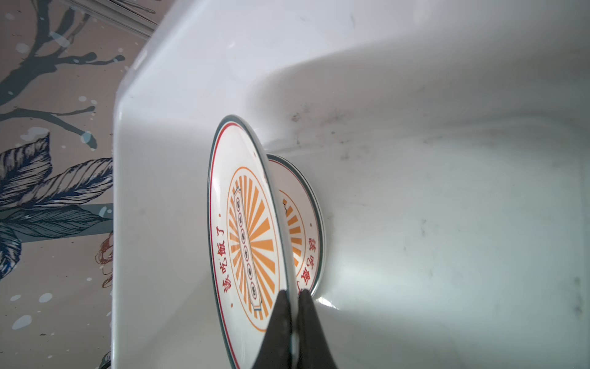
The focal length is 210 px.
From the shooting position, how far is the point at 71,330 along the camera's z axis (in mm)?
594

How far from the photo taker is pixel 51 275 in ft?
1.766

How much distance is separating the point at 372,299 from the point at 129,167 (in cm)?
28.8

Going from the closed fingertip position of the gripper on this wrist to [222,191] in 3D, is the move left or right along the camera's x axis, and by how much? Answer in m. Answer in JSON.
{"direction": "left", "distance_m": 0.062}

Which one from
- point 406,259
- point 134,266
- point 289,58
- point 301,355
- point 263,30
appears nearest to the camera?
point 301,355

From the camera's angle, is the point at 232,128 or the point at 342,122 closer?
the point at 232,128

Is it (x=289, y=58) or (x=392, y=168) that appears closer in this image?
(x=289, y=58)

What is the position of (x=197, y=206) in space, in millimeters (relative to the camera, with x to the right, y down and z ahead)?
(-138, 33, 295)

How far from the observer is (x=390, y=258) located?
0.176 metres

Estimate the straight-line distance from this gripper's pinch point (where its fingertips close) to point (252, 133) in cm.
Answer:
7.7

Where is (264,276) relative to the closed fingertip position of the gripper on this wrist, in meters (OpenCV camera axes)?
(-0.018, 0.006, 0.037)

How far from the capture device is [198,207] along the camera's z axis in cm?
29.7

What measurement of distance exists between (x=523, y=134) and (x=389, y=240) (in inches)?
4.24

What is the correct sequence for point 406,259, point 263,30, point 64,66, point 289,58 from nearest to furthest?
point 263,30 → point 289,58 → point 406,259 → point 64,66

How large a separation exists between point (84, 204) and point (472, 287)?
2.625 feet

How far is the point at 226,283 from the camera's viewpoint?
0.189 m

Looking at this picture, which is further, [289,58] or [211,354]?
[211,354]

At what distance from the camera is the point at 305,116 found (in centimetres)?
22.6

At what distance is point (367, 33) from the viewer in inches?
4.44

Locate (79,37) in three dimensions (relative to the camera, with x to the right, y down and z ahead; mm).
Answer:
(-501, -314, 483)

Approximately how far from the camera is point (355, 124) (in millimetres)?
196

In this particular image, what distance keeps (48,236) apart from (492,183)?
849 millimetres

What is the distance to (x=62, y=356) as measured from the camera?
59.1 cm

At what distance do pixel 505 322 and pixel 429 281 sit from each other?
43 mm

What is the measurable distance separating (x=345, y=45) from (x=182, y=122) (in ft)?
0.693

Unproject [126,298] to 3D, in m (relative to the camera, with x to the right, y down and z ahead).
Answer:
(-0.189, 0.123, 0.232)

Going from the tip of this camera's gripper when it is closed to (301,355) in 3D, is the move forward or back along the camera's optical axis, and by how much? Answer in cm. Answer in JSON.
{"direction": "back", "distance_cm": 3.1}
